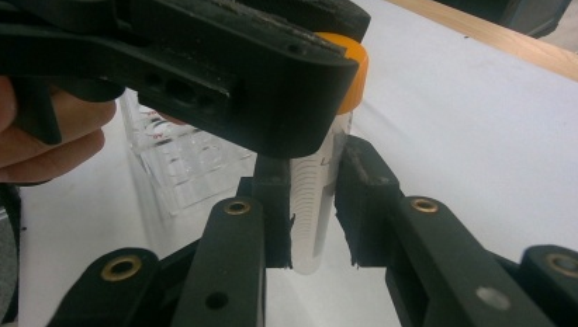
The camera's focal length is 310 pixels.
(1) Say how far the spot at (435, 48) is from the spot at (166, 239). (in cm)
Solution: 35.3 cm
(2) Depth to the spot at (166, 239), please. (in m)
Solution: 0.210 m
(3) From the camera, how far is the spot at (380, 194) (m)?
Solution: 0.077 m
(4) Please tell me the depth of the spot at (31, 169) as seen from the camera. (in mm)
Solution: 117 mm
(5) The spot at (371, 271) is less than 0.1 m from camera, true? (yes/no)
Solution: no
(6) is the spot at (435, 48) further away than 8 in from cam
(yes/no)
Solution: yes
